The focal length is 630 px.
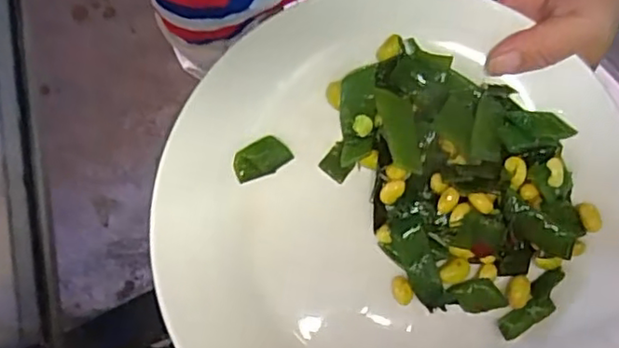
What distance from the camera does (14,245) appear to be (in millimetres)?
839

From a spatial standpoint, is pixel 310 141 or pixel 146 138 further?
pixel 146 138

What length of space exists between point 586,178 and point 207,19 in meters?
0.56

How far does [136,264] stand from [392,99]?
0.95 m

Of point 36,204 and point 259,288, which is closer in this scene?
point 259,288

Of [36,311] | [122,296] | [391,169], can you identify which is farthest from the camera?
[122,296]

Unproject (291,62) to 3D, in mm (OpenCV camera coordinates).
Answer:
(-8, -58, 329)

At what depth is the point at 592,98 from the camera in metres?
0.32

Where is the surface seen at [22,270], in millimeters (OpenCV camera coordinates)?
(-358, 122, 837)

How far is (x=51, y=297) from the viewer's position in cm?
84.8

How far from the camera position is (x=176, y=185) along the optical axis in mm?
311

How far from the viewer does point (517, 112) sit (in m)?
0.32

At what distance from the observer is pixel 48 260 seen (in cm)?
86.2

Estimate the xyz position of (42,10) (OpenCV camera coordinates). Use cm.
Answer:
(-49.2, -30.3, 125.4)

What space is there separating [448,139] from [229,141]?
0.11 m

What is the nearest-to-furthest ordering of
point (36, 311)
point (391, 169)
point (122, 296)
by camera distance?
1. point (391, 169)
2. point (36, 311)
3. point (122, 296)

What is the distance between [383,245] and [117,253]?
95.1 cm

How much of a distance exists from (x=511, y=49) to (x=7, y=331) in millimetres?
721

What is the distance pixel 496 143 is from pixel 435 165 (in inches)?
1.32

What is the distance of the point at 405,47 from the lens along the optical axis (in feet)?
1.05

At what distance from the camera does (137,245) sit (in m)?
1.18

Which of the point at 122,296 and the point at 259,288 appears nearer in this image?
the point at 259,288

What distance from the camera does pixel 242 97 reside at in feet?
1.06
